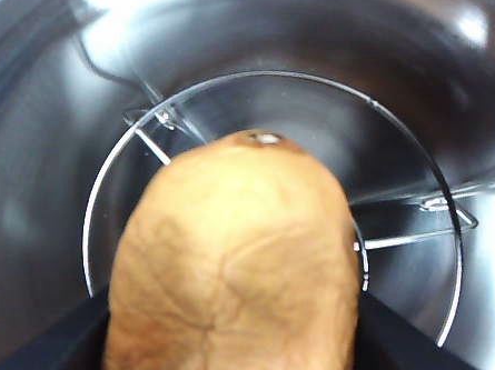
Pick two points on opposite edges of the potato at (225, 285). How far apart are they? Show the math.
True size ≈ 4.8 cm
Edges: (110, 285), (358, 285)
Size in pixels = 358 - 110 = 248 px
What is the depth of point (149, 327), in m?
0.091
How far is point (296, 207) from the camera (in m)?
0.089
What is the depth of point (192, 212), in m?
0.089
